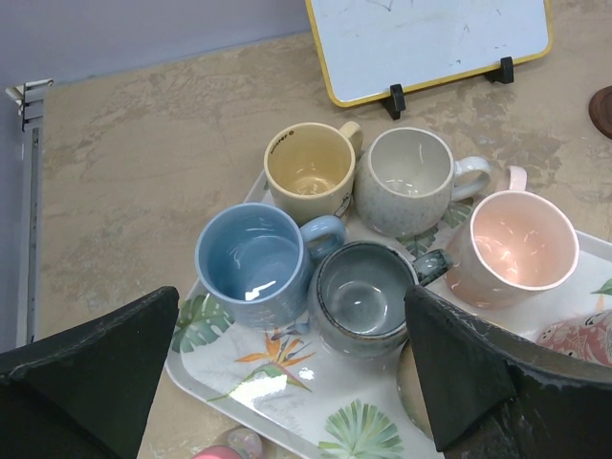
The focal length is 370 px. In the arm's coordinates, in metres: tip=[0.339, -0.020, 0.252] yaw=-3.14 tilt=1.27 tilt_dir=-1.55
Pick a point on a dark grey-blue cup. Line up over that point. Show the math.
Dark grey-blue cup: at (360, 284)
Going straight down, the gripper lands at: (311, 360)
Error right in the picture ≈ 0.048 m
Error up in the picture ≈ 0.068 m
Picture right, in the arm's axes = (cos(yaw), sin(yaw)) = (cos(-3.14), sin(-3.14)) = (-1.000, -0.002)
Picture up, in the arm's axes = (-sin(yaw), cos(yaw)) = (0.002, -1.000)
Move = error right × picture right + error up × picture up = 0.048 × (-1.000, -0.002) + 0.068 × (0.002, -1.000) = (-0.048, -0.068) m
Target = tip + move = (0.339, -0.020) + (-0.048, -0.068) = (0.291, -0.088) m
Distance to move = √((-0.048)² + (-0.068)²) = 0.083 m
Lined up already (within 0.02 m)? 0.083 ≥ 0.02, so no
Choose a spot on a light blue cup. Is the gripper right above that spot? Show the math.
Light blue cup: at (253, 257)
Going straight down, the gripper lands at: (311, 360)
Error right in the picture ≈ -0.057 m
Error up in the picture ≈ 0.097 m
Picture right, in the arm's axes = (cos(yaw), sin(yaw)) = (cos(-3.14), sin(-3.14)) = (-1.000, -0.002)
Picture up, in the arm's axes = (-sin(yaw), cos(yaw)) = (0.002, -1.000)
Move = error right × picture right + error up × picture up = -0.057 × (-1.000, -0.002) + 0.097 × (0.002, -1.000) = (0.057, -0.097) m
Target = tip + move = (0.339, -0.020) + (0.057, -0.097) = (0.396, -0.117) m
Distance to move = √(0.057² + (-0.097)²) = 0.113 m
Lined up (within 0.02 m)? 0.113 ≥ 0.02, so no
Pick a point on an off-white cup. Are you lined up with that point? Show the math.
Off-white cup: at (408, 169)
Going straight down, the gripper lands at: (311, 360)
Error right in the picture ≈ 0.101 m
Error up in the picture ≈ 0.177 m
Picture right, in the arm's axes = (cos(yaw), sin(yaw)) = (cos(-3.14), sin(-3.14)) = (-1.000, -0.002)
Picture up, in the arm's axes = (-sin(yaw), cos(yaw)) = (0.002, -1.000)
Move = error right × picture right + error up × picture up = 0.101 × (-1.000, -0.002) + 0.177 × (0.002, -1.000) = (-0.101, -0.177) m
Target = tip + move = (0.339, -0.020) + (-0.101, -0.177) = (0.238, -0.197) m
Distance to move = √((-0.101)² + (-0.177)²) = 0.204 m
Lined up (within 0.02 m)? 0.204 ≥ 0.02, so no
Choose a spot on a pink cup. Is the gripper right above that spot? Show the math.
Pink cup: at (514, 251)
Going straight down, the gripper lands at: (311, 360)
Error right in the picture ≈ 0.197 m
Error up in the picture ≈ 0.094 m
Picture right, in the arm's axes = (cos(yaw), sin(yaw)) = (cos(-3.14), sin(-3.14)) = (-1.000, -0.002)
Picture up, in the arm's axes = (-sin(yaw), cos(yaw)) = (0.002, -1.000)
Move = error right × picture right + error up × picture up = 0.197 × (-1.000, -0.002) + 0.094 × (0.002, -1.000) = (-0.197, -0.094) m
Target = tip + move = (0.339, -0.020) + (-0.197, -0.094) = (0.142, -0.114) m
Distance to move = √((-0.197)² + (-0.094)²) = 0.218 m
Lined up (within 0.02 m)? 0.218 ≥ 0.02, so no
